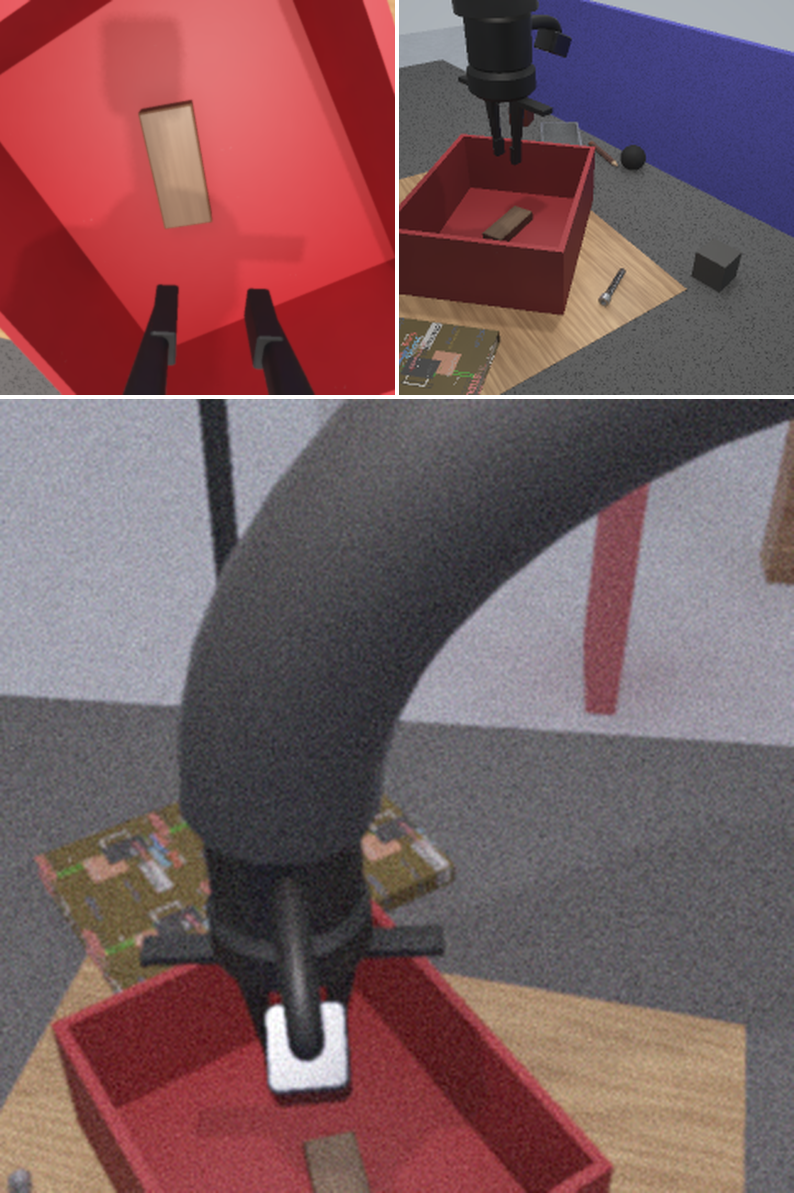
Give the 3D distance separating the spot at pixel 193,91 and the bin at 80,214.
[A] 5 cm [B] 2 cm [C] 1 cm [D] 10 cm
D

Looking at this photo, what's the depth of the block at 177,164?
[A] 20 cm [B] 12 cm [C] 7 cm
A

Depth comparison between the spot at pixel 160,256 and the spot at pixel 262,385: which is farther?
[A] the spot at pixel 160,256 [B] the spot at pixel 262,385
A

